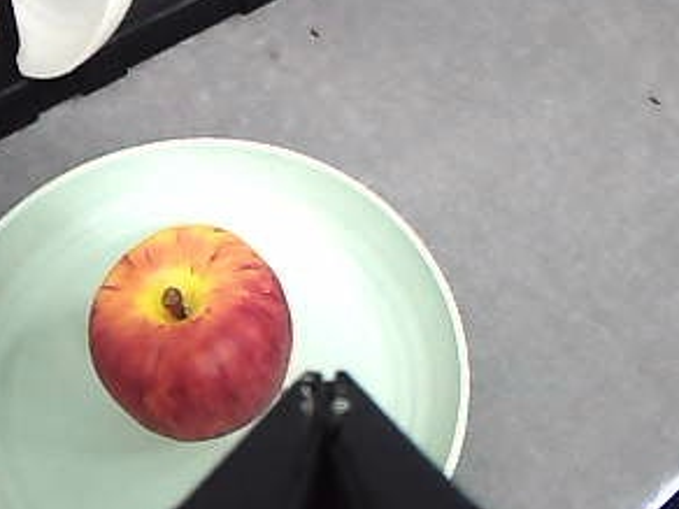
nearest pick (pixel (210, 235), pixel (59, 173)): Pixel (210, 235).
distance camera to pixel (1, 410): 15.8 inches.
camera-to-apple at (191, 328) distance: 14.0 inches.
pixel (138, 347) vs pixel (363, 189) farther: Pixel (363, 189).
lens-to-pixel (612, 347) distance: 17.3 inches.
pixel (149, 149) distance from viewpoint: 17.4 inches.
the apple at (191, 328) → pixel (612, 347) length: 7.2 inches.
